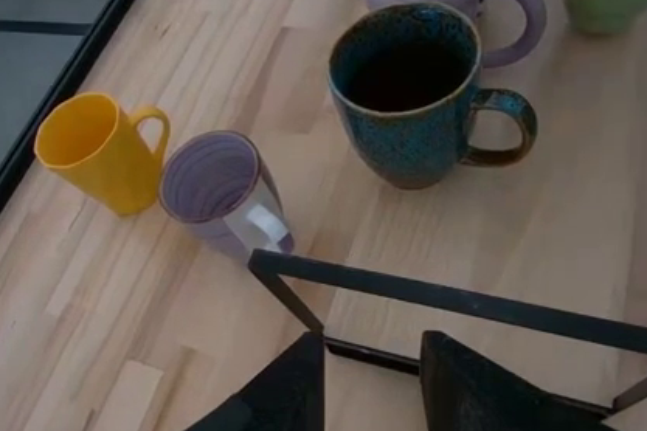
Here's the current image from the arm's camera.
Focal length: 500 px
If objects are stored in an array ordered by image column, with index 0 at the left, which gets the last index: the dark teal mug near (415, 79) or the orange mug near (106, 149)?
=> the dark teal mug
Sweeping across the picture rightward, which of the dark teal mug near (415, 79) or the orange mug near (106, 149) gets touched first?
=> the orange mug
